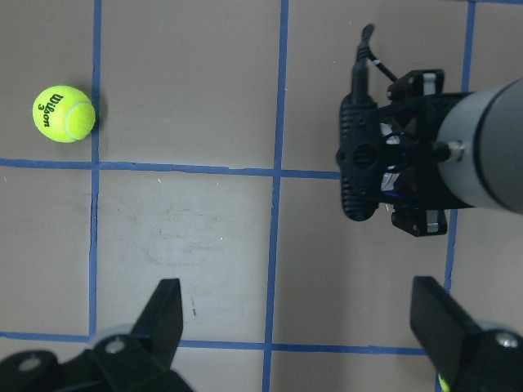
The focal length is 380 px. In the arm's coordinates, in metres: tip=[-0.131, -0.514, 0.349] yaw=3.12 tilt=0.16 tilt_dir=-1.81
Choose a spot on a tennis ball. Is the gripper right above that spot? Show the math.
Tennis ball: at (64, 116)
Going straight down, the gripper lands at: (274, 210)
Error right in the picture: about -0.243 m
Error up in the picture: about 0.118 m
Picture right, in the arm's axes = (cos(yaw), sin(yaw)) = (cos(3.12), sin(3.12)) = (-1.000, 0.022)
Picture up, in the arm's axes = (-sin(yaw), cos(yaw)) = (-0.022, -1.000)
Move = error right * picture right + error up * picture up = -0.243 * (-1.000, 0.022) + 0.118 * (-0.022, -1.000) = (0.240, -0.123) m
Target = tip + move = (-0.131, -0.514) + (0.240, -0.123) = (0.109, -0.637) m
Distance to move = sqrt(0.240^2 + (-0.123)^2) = 0.270 m
Lined up (within 0.02 m)? 0.270 >= 0.02, so no
